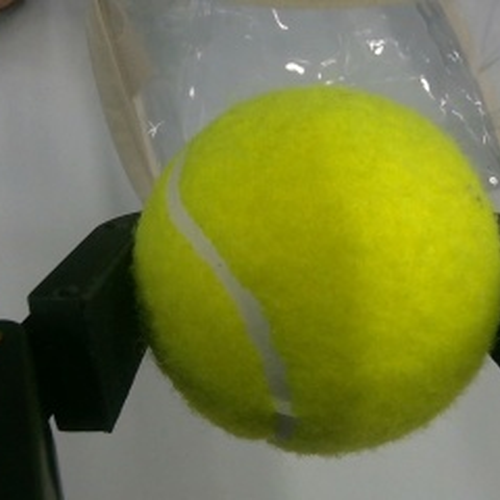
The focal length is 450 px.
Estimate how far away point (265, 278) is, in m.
0.068
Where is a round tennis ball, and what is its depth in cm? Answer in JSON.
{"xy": [317, 259], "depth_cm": 6.7}
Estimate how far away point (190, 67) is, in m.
0.343
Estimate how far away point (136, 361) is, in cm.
9.0
